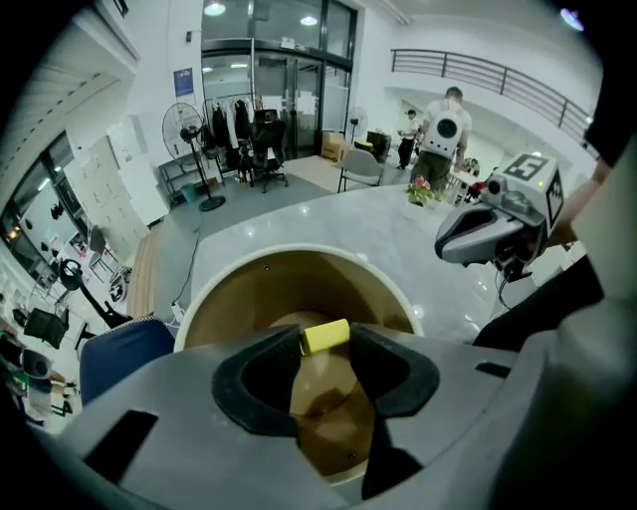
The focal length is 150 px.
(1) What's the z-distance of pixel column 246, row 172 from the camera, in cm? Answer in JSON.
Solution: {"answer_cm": 228}
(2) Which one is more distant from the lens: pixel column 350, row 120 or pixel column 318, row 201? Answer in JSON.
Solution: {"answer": "pixel column 350, row 120"}
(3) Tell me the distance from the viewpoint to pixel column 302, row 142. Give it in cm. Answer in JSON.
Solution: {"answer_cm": 329}
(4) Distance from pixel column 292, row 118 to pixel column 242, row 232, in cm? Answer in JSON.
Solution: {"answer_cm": 382}
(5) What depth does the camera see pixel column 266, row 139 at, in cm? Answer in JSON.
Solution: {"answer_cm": 165}
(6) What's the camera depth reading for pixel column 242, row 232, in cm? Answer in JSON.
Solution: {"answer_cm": 43}
